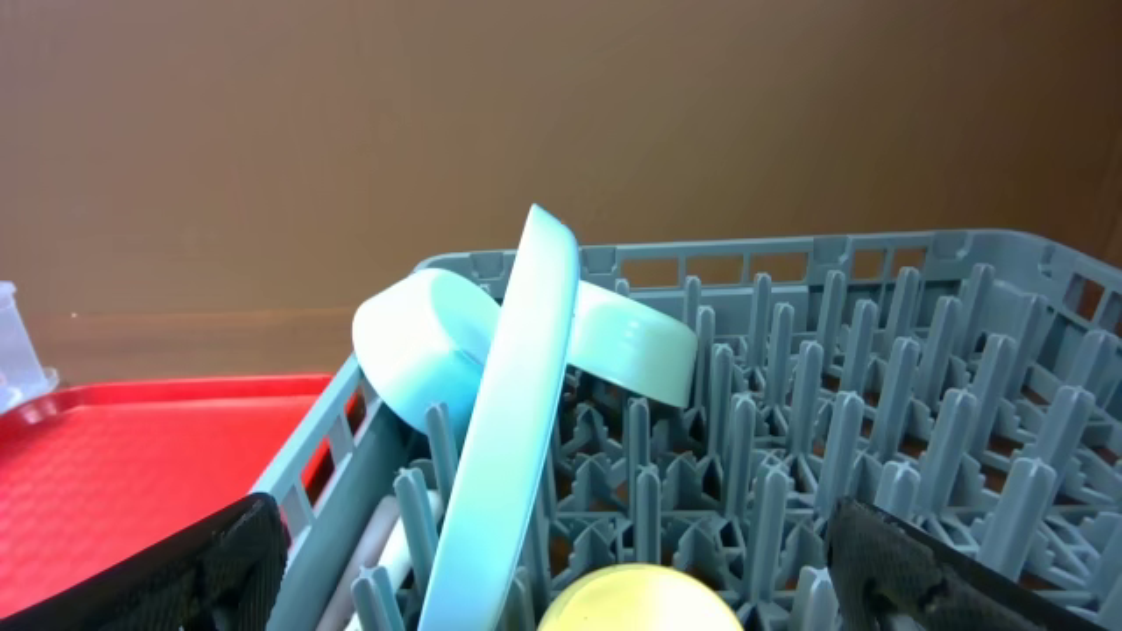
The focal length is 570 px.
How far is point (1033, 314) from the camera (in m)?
0.424
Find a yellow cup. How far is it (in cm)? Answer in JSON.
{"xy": [640, 603], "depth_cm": 16.0}
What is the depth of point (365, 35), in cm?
53.2
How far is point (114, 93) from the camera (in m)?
0.563
